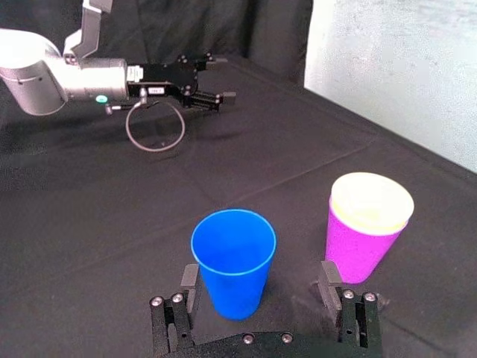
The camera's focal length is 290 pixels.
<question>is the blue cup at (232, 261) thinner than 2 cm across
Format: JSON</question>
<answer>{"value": false}</answer>
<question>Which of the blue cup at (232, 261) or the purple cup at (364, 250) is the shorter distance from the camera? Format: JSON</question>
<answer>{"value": "purple cup"}</answer>
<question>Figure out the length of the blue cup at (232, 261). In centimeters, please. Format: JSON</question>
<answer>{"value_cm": 9.1}</answer>
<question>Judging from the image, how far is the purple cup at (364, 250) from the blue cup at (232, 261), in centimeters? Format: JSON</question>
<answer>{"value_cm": 11.7}</answer>
